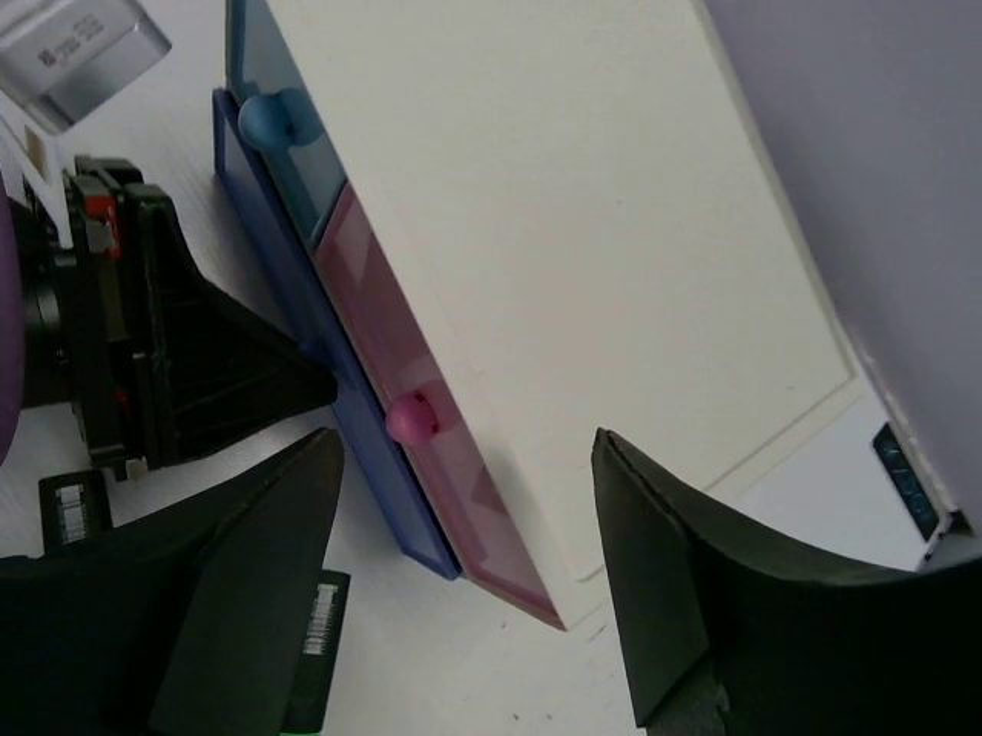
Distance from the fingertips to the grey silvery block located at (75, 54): 142 mm.
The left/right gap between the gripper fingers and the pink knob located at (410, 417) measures 22 mm left.
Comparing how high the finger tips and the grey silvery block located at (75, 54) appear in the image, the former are lower.
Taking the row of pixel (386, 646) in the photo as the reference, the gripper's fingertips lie above it.
